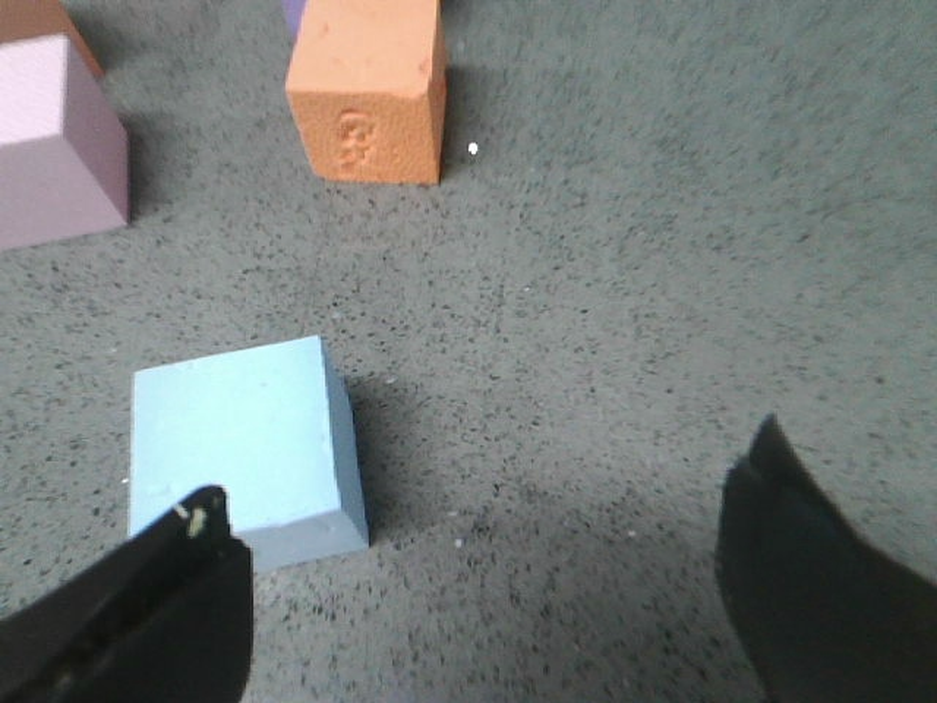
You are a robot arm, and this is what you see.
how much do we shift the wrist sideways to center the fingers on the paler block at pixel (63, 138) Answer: left by 6.4 inches
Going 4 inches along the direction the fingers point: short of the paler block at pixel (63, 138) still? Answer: yes
